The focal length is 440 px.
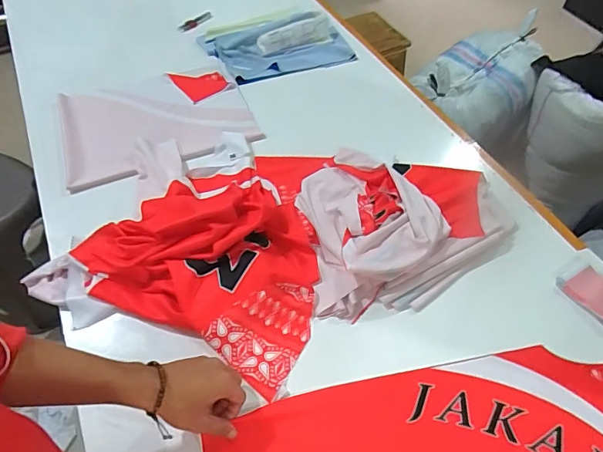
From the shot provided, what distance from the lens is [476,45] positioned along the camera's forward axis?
4.140 ft

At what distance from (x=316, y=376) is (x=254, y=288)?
0.148 metres

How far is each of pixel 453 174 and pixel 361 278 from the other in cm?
29.4

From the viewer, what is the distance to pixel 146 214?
708 mm

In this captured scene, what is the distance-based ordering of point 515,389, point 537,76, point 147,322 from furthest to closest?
point 537,76 > point 147,322 > point 515,389

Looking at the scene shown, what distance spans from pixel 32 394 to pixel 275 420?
0.273 m

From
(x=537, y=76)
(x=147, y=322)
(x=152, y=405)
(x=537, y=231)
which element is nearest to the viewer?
(x=152, y=405)

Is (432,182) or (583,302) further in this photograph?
(432,182)

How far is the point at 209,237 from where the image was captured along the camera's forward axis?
650 millimetres

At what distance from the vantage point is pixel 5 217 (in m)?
1.234

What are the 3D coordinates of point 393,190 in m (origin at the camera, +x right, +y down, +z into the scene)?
(0.151, -0.057, 0.714)

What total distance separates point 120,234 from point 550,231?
0.688 m

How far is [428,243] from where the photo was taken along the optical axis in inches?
25.44

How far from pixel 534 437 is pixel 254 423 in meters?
0.348

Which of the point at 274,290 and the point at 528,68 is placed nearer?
the point at 274,290

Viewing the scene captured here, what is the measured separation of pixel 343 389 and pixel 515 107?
3.402 feet

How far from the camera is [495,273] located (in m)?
0.670

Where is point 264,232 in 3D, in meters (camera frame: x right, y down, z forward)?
(-0.058, 0.010, 0.680)

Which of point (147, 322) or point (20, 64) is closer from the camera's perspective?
point (147, 322)

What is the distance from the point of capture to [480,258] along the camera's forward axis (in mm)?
680

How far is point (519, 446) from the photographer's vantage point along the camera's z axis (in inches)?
21.08

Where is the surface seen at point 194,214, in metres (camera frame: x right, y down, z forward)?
(-0.163, -0.018, 0.666)

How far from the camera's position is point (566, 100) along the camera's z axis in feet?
3.741
